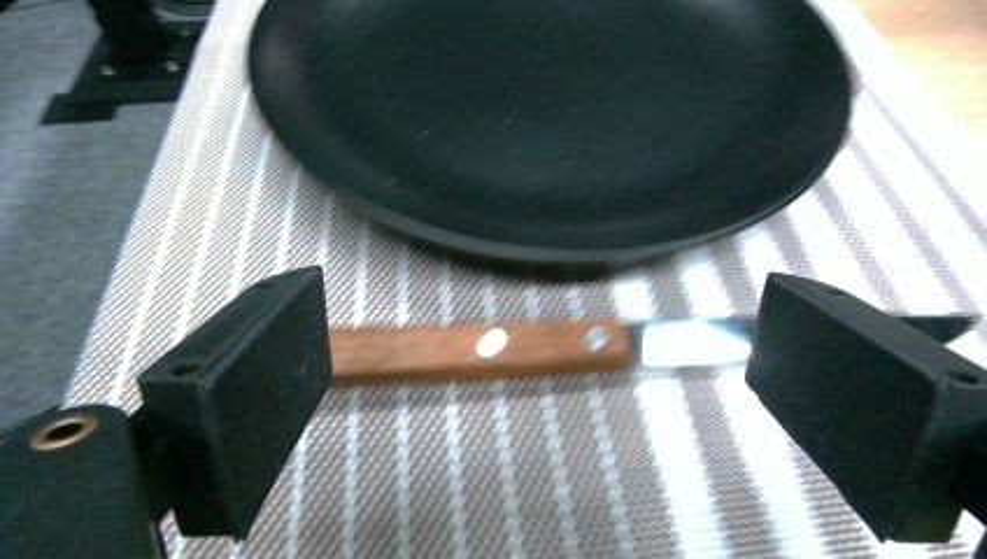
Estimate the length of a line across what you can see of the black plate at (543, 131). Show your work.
Actual span ~ 17.4 cm
Edge pixels: (275, 131), (843, 131)
Span in the image = 843 - 275 = 568 px
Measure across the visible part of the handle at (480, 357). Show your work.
Actual span ~ 1.4 cm
Edge pixels: (479, 324), (481, 377)
Span in the image = sqrt((481 - 479)**2 + (377 - 324)**2) = 53 px
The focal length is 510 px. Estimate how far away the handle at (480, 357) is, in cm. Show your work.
Depth = focal length * actual span / span in the image = 510 * 1.4 / 53 = 13.5 cm
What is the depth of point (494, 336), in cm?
13.3
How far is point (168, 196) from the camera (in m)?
0.172
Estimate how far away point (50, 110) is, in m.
1.073
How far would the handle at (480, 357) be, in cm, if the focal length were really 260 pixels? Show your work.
Depth = focal length * actual span / span in the image = 260 * 1.4 / 53 = 6.9 cm
